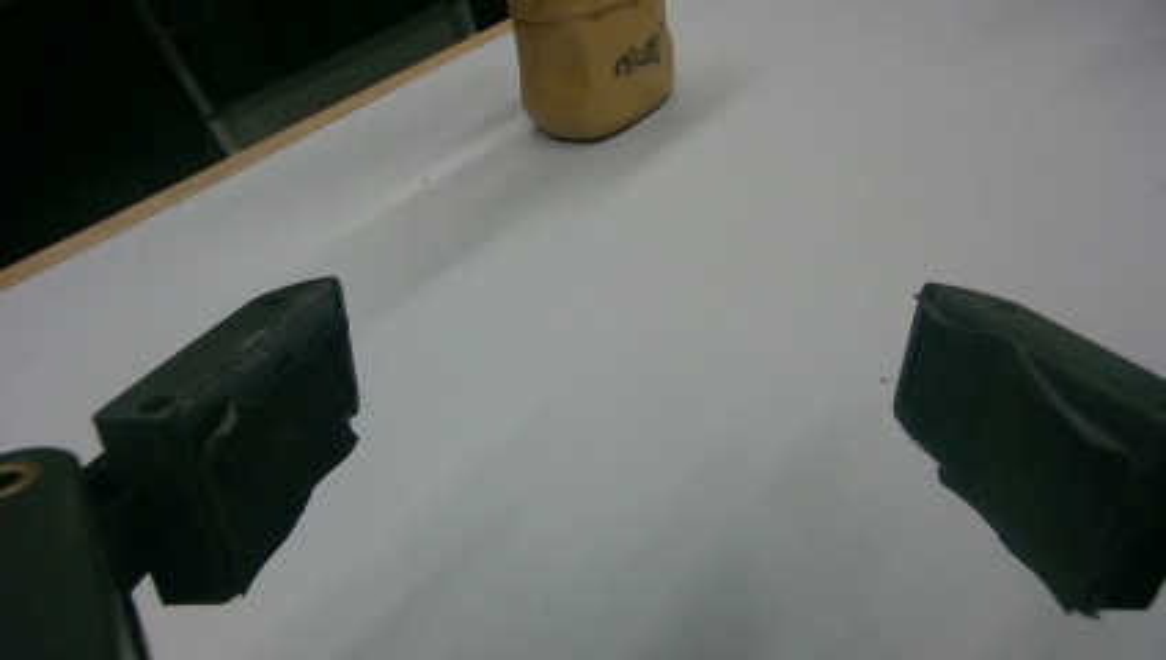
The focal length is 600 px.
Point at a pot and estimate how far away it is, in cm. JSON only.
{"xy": [592, 64], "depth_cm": 28.2}
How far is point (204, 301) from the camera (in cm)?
27.7
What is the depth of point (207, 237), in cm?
32.4
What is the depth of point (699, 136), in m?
0.293
